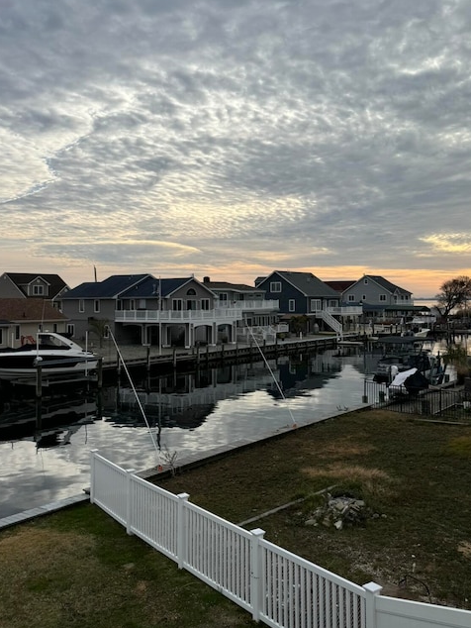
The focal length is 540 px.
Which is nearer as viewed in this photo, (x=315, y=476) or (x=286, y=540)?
(x=286, y=540)

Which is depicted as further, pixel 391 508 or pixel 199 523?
pixel 391 508

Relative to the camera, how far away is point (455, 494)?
470 inches

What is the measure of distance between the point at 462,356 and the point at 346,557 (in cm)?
3058

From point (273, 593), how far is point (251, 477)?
6.88m

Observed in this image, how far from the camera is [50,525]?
10.8m

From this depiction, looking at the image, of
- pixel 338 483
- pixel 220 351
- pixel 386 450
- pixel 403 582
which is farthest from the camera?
pixel 220 351

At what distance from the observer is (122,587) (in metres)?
8.17

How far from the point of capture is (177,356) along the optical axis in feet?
151

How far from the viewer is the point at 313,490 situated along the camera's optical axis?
485 inches

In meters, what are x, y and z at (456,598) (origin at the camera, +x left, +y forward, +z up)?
(-3.10, 7.59, -3.98)

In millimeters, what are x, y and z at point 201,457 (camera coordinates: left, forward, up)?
(933, 15256, -3964)

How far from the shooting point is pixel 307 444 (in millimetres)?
17117

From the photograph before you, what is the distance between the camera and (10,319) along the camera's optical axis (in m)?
43.0

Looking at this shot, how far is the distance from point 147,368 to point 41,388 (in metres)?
9.39

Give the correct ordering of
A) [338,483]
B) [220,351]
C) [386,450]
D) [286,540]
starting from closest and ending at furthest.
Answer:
[286,540] → [338,483] → [386,450] → [220,351]

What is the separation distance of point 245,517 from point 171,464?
12.7ft

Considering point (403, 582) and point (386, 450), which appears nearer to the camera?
point (403, 582)

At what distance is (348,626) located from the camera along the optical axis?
5818 millimetres

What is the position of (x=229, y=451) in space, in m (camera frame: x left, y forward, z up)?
(0.17, 16.05, -4.01)

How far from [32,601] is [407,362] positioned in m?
31.9

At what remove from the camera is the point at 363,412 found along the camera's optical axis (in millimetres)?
21941

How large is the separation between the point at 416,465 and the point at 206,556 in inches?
321
